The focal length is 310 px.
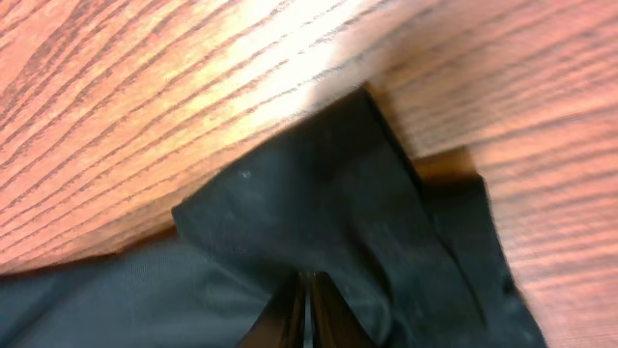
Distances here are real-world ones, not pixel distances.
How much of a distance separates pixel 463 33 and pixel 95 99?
0.537ft

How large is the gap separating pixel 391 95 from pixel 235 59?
0.07m

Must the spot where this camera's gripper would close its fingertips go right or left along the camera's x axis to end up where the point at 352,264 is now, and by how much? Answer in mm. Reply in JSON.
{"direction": "right", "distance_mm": 23}

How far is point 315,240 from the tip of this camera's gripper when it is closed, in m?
0.06

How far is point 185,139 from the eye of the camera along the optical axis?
150 millimetres

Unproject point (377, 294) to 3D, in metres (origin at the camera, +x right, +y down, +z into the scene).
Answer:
(0.036, 0.062, 0.159)

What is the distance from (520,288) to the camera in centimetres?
14.8

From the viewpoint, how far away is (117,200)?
175 mm

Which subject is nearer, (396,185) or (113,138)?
(396,185)

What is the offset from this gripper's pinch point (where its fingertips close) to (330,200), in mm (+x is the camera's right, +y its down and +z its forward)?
(11, -22, 50)

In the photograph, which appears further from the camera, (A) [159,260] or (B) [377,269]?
(A) [159,260]

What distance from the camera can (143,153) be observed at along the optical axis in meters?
0.16

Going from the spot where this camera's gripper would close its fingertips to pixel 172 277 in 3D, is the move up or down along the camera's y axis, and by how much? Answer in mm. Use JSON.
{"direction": "down", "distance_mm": 28}

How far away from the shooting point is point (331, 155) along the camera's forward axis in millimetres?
137

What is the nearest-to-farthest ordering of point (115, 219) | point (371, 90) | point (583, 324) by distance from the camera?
point (371, 90) → point (583, 324) → point (115, 219)

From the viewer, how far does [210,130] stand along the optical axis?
14.6cm

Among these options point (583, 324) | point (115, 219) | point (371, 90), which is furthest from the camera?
point (115, 219)

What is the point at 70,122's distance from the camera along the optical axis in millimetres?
159

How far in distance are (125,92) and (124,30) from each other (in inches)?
1.08

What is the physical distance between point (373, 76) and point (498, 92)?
0.152ft

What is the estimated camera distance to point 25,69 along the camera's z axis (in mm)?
151

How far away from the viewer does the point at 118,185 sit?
0.560ft

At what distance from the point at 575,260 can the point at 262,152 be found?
0.15m

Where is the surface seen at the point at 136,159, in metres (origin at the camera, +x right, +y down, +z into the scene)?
(-0.088, -0.007, 0.161)

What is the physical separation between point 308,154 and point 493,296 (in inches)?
4.41

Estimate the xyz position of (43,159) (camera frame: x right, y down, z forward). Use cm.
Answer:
(-14.7, -0.7, 17.4)

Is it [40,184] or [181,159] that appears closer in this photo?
[181,159]
